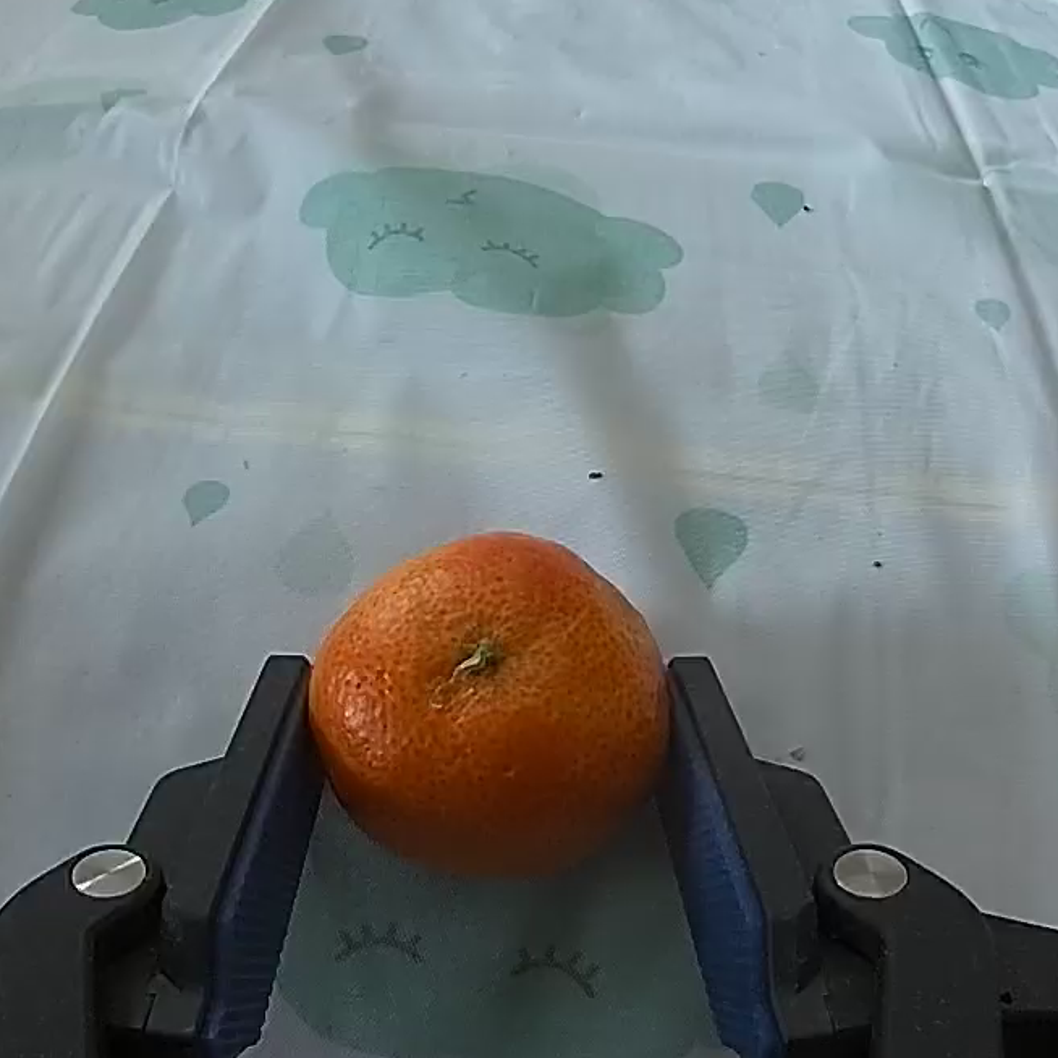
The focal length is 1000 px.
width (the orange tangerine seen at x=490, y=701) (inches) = 1.5
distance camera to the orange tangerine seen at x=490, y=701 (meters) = 0.097
